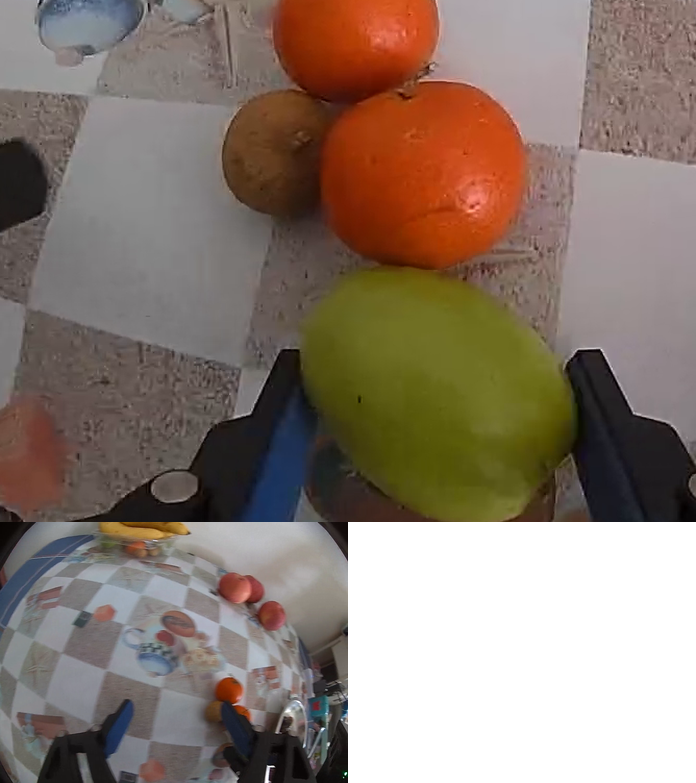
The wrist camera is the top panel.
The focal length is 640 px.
The green mango at (436, 396) width? 5.2 centimeters
Which of these is closer to the viewer: the green mango at (436, 396) or the small brown fruit at (272, 152)? the green mango
